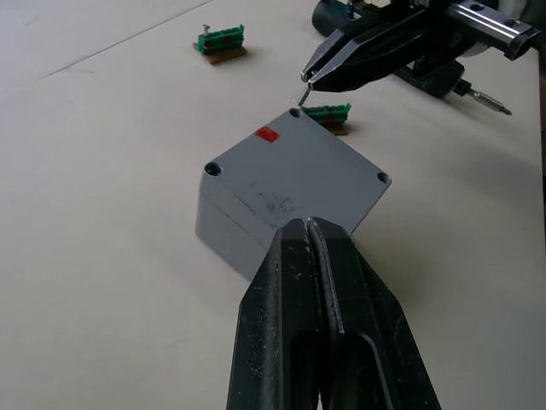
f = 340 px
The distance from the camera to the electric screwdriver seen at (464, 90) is 35.0 centimeters.
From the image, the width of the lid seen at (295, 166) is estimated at 6.9 centimeters.
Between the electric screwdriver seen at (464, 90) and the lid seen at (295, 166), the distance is 28.2 centimeters.
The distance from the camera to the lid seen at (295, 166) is 16.8 centimeters.
